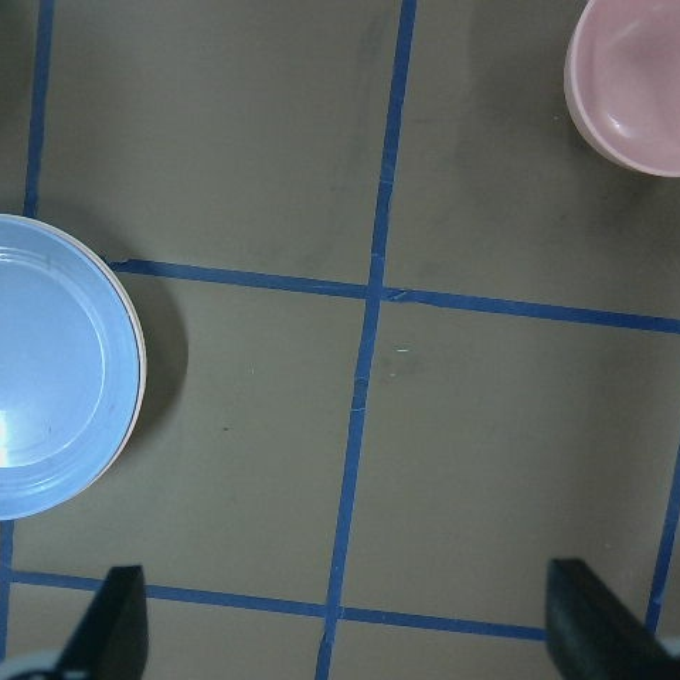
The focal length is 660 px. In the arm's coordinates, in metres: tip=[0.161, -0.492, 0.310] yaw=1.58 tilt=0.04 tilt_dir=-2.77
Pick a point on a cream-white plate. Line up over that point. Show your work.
Cream-white plate: pixel (136, 371)
Going straight down, the gripper lands at: (318, 396)
Gap right in the picture ≈ -0.124 m
Gap up in the picture ≈ 0.023 m
Picture right, in the arm's axes = (cos(yaw), sin(yaw)) = (cos(1.58), sin(1.58)) = (-0.009, 1.000)
Picture up, in the arm's axes = (-sin(yaw), cos(yaw)) = (-1.000, -0.009)
Move = gap right × picture right + gap up × picture up = -0.124 × (-0.009, 1.000) + 0.023 × (-1.000, -0.009) = (-0.022, -0.124) m
Target = tip + move = (0.161, -0.492) + (-0.022, -0.124) = (0.139, -0.616) m
Length of the move = √((-0.022)² + (-0.124)²) = 0.126 m
Lined up before the move (within 0.02 m)? 0.126 ≥ 0.02, so no
